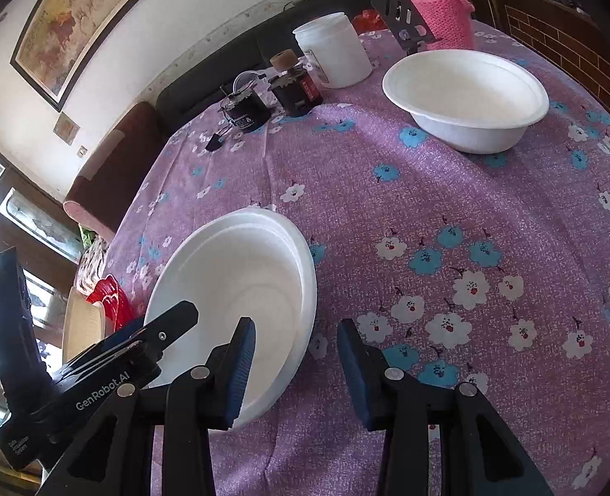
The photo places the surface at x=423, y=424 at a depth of 49 mm.
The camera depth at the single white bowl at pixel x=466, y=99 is 183 mm.
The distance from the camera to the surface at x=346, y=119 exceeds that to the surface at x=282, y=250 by 107 mm.
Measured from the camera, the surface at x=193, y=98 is 1254 mm away.
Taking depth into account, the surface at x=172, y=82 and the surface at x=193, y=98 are 275 mm apart.
